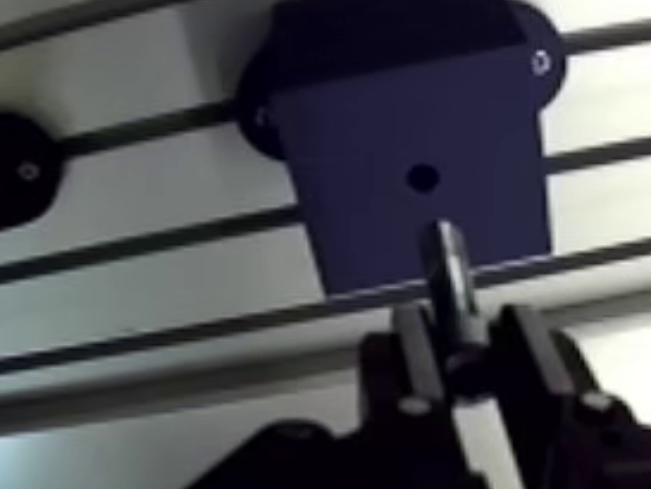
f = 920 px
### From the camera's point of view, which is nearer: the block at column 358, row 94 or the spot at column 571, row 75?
The block at column 358, row 94.

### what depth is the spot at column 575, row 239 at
Approximately 369 mm.

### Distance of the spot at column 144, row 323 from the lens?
Approximately 389 mm.

